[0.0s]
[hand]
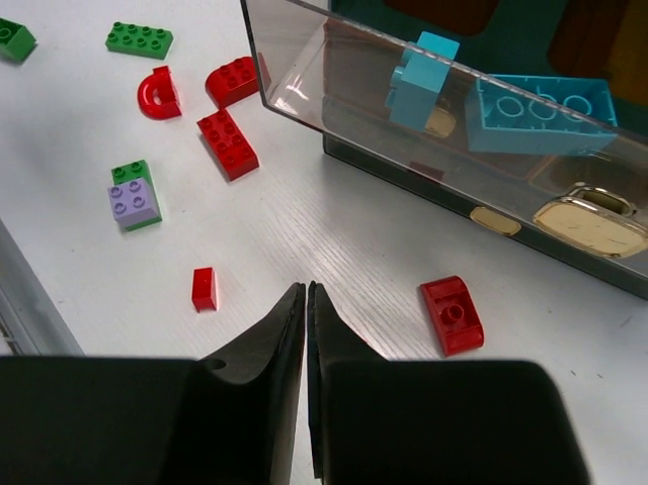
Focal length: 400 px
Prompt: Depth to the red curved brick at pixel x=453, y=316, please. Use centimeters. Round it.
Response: Roughly 32 centimetres.

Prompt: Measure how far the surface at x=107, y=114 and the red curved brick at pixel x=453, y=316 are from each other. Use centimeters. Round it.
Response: Roughly 39 centimetres.

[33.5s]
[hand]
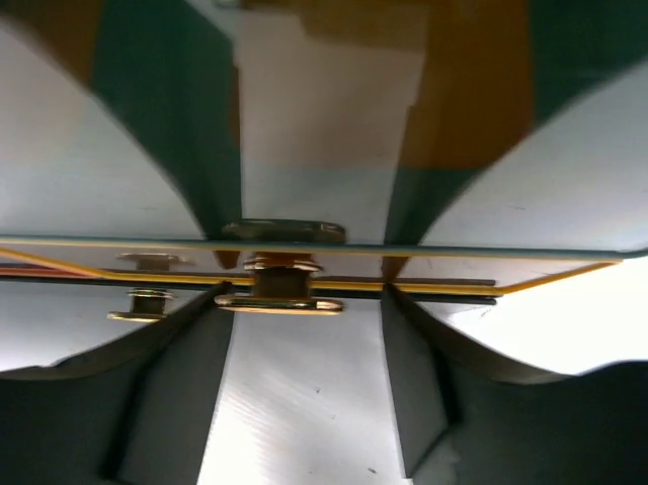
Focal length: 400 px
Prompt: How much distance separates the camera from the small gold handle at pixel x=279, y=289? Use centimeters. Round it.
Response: Roughly 12 centimetres.

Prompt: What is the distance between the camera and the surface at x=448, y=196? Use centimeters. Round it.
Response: Roughly 7 centimetres.

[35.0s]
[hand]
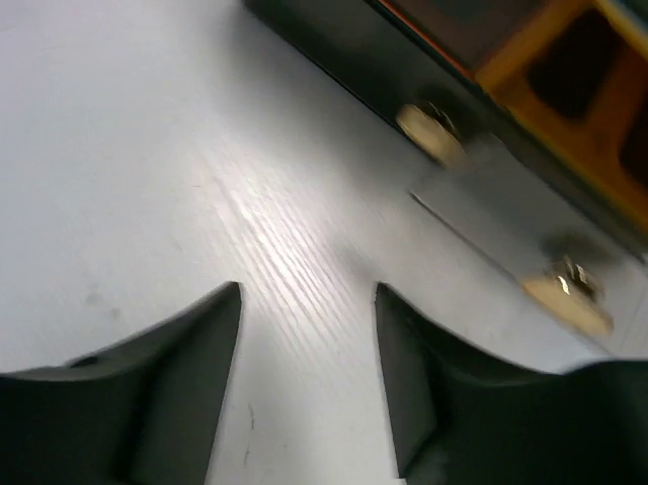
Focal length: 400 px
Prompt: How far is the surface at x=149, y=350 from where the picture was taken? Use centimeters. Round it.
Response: Roughly 8 centimetres.

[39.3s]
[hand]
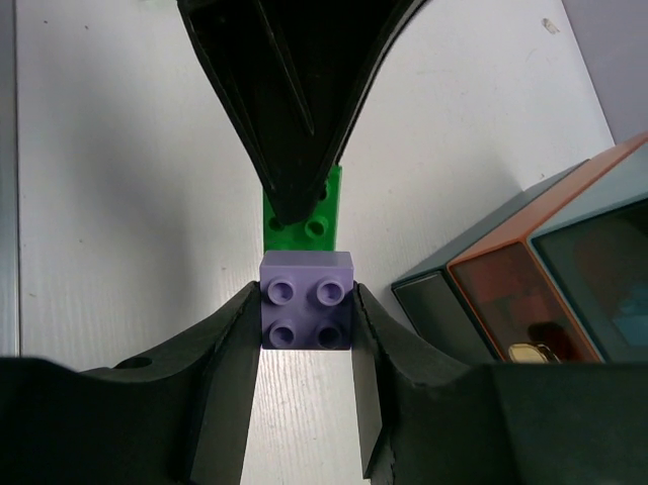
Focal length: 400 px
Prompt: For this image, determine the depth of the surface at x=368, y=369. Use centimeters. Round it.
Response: Roughly 9 centimetres.

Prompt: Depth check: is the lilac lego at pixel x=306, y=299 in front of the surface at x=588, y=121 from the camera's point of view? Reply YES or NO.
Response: YES.

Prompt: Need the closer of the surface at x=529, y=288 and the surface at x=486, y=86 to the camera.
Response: The surface at x=529, y=288.

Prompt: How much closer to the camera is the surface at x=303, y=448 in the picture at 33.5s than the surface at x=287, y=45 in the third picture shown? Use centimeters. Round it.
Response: 7 centimetres.

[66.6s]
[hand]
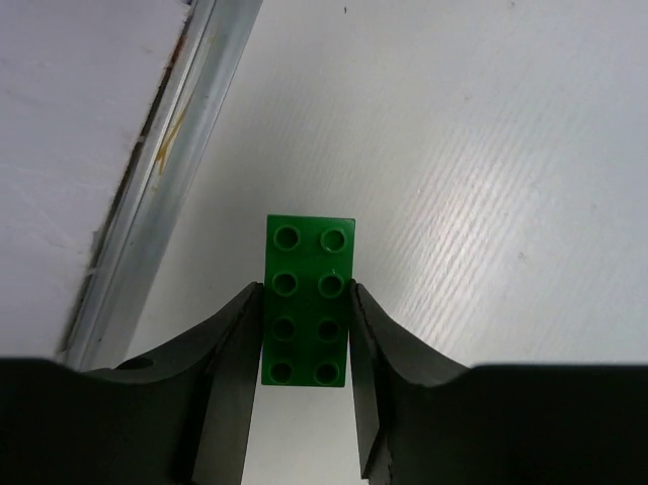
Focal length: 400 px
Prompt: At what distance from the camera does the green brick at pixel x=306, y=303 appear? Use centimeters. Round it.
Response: Roughly 14 centimetres.

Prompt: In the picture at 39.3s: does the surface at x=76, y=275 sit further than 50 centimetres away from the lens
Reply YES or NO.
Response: NO.

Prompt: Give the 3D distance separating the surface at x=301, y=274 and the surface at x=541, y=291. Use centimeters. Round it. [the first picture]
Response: Roughly 21 centimetres.

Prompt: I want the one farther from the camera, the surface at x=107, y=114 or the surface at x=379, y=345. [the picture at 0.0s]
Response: The surface at x=107, y=114.

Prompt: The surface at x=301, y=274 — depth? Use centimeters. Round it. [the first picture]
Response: Roughly 35 centimetres.

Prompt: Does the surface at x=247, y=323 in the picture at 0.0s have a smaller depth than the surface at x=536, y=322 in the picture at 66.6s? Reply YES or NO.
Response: NO.

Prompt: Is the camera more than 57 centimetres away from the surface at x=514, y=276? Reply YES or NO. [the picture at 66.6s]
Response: NO.

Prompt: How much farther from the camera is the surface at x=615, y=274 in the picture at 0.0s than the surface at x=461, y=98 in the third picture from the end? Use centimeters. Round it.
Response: 10 centimetres.

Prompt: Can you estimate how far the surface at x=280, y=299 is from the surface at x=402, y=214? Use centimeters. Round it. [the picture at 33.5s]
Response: Roughly 5 centimetres.

